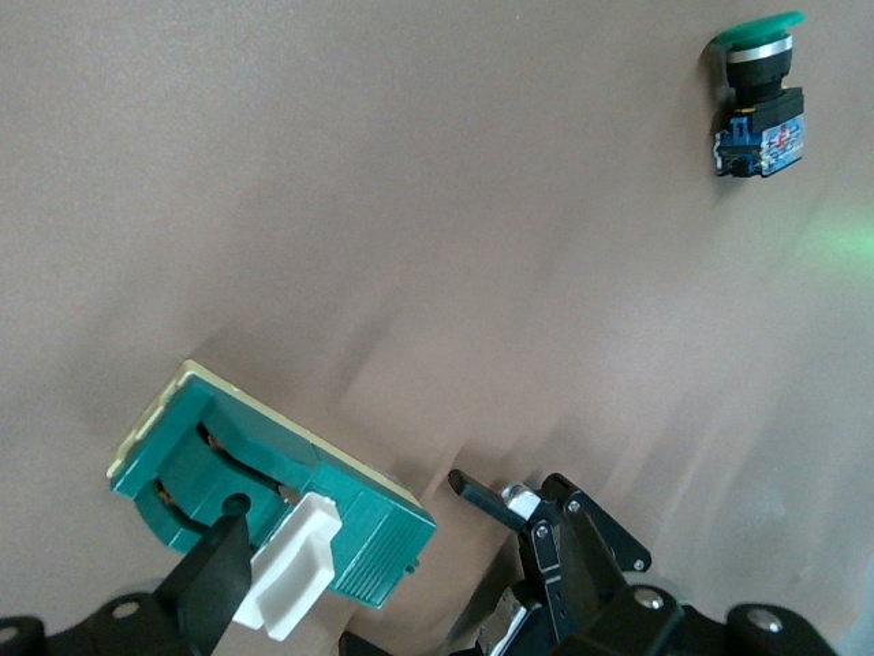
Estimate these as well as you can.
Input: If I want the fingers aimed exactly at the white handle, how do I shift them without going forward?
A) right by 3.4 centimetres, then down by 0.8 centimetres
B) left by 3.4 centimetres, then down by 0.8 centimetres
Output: B)
